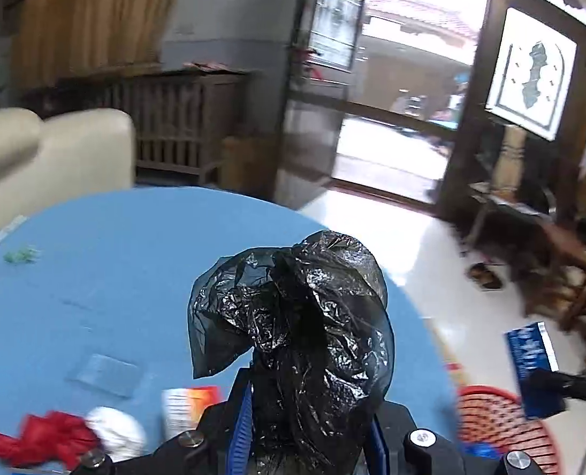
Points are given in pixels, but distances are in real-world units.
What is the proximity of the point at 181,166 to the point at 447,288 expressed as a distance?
186.7 centimetres

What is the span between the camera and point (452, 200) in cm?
250.6

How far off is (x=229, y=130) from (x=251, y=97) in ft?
1.298

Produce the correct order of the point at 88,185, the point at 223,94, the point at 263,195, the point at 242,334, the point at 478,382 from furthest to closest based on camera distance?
1. the point at 263,195
2. the point at 223,94
3. the point at 478,382
4. the point at 88,185
5. the point at 242,334

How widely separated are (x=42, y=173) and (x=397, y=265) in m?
1.728

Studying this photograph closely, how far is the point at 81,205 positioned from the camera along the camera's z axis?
63.2 cm

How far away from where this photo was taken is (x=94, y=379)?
0.284 metres

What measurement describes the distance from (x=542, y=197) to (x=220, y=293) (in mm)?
2808

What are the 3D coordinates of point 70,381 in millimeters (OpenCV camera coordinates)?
(-246, 145, 273)

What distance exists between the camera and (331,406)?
7.8 cm

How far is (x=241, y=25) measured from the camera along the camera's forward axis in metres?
2.235

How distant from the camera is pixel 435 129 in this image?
7.881ft

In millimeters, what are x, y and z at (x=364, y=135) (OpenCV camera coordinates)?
(661, -982, 2958)

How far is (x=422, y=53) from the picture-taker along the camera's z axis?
2310mm

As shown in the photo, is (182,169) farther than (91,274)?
Yes

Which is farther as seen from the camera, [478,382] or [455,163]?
[455,163]

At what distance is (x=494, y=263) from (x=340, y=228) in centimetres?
115.0

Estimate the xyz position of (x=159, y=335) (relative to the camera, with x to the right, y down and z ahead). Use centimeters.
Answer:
(-16.2, 11.2, 35.8)

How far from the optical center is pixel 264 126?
100.98 inches

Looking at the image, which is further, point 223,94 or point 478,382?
point 223,94

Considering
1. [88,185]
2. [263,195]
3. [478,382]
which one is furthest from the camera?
[263,195]

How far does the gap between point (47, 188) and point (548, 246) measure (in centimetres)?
217.1

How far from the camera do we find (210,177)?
2273 mm
